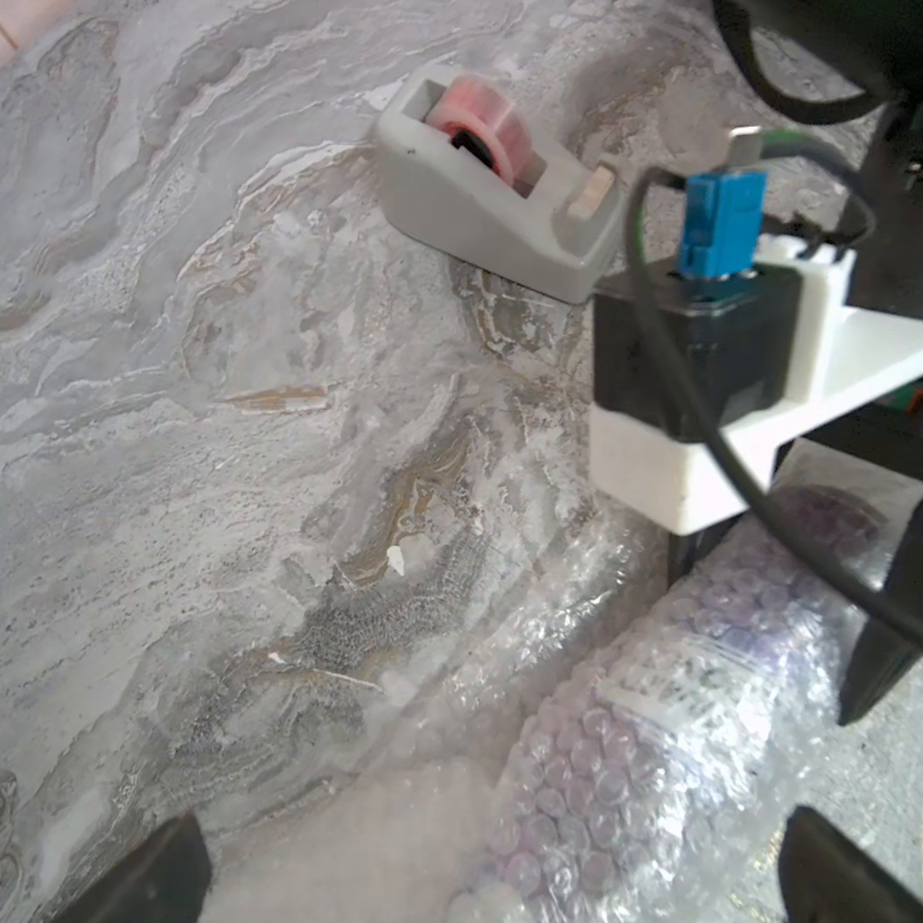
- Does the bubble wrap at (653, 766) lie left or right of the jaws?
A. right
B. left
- A. right
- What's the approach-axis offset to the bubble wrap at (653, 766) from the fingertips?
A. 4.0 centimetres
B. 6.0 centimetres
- B. 6.0 centimetres
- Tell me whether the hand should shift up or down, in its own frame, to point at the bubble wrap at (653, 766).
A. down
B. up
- A. down
